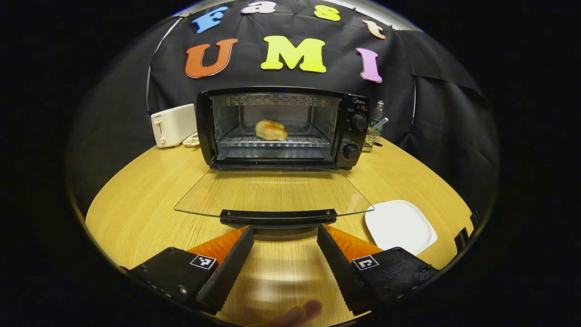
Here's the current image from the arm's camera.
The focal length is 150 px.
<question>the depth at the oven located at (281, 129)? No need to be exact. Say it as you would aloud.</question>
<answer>twenty-seven centimetres</answer>
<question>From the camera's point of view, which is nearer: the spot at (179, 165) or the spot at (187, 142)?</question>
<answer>the spot at (179, 165)</answer>
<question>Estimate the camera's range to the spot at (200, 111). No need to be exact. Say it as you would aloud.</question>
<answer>twenty-one centimetres</answer>
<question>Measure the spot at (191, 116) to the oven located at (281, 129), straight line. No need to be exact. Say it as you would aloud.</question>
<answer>forty-six centimetres</answer>
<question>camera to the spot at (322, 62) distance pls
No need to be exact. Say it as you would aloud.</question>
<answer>fifty-three centimetres</answer>
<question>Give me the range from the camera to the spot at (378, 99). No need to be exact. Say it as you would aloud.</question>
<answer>sixty-one centimetres</answer>
